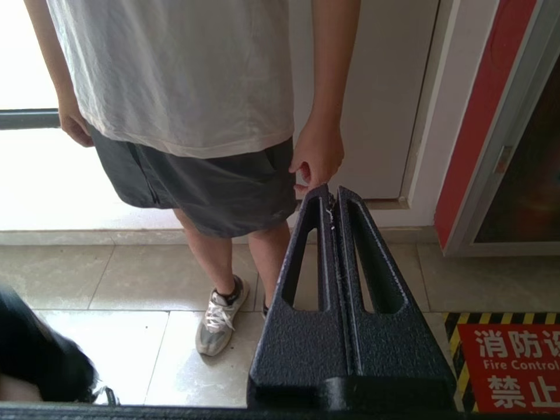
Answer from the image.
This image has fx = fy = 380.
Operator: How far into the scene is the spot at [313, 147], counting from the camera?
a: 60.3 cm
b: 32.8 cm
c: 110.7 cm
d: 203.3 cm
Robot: a
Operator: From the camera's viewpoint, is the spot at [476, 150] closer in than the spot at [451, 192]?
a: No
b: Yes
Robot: b
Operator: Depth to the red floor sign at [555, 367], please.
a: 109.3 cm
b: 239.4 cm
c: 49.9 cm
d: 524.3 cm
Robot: a
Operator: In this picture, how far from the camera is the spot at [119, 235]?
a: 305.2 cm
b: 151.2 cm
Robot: b
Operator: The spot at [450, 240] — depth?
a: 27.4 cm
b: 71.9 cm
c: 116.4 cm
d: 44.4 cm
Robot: c
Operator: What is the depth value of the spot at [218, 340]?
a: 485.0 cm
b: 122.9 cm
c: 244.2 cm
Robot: b
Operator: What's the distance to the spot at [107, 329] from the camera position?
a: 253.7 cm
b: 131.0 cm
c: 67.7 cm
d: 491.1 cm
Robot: b
